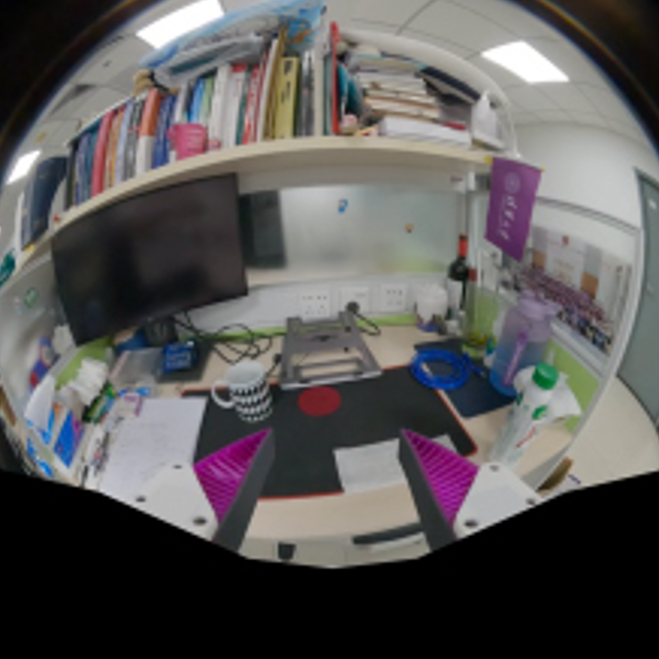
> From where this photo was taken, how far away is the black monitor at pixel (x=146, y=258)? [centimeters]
approx. 50.3 cm
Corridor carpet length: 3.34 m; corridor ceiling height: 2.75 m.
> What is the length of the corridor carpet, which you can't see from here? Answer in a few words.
3.34 m
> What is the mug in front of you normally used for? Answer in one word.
Drinking
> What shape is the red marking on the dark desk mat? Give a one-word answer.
Circle
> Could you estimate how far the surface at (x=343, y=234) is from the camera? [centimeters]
approx. 69.7 cm
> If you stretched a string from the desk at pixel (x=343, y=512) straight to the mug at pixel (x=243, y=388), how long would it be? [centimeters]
approx. 26.7 cm
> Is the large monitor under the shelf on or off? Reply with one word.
Off
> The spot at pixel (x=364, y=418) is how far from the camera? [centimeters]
approx. 48.4 cm
